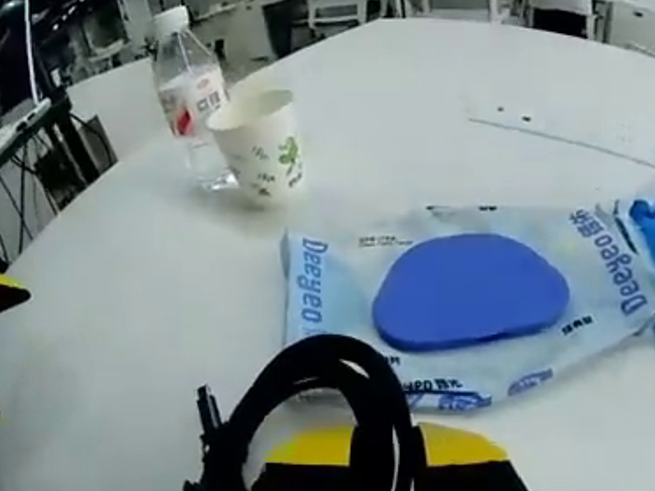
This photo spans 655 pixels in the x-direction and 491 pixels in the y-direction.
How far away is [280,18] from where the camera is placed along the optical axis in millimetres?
3021

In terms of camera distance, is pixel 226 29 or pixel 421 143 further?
pixel 226 29

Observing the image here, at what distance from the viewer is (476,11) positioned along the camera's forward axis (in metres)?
1.687

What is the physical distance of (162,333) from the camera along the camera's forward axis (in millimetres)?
230

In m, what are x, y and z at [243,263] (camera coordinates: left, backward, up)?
(0.060, -0.262, -0.012)

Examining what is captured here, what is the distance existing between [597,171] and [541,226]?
12.0cm

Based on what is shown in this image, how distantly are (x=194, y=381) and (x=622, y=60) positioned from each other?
0.835 m

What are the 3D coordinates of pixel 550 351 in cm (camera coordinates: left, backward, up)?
(-11.1, -15.8, -5.3)

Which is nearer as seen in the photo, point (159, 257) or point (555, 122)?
point (159, 257)

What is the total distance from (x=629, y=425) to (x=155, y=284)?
0.319 meters

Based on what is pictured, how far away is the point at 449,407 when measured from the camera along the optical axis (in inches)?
5.99

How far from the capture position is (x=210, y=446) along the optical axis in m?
0.151

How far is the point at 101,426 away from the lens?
184 millimetres

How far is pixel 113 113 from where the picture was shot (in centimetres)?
160.9

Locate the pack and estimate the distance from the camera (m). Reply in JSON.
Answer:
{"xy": [467, 293], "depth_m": 0.188}

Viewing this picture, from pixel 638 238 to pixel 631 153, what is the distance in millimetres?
146

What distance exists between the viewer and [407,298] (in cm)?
19.5

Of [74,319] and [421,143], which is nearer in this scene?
[74,319]
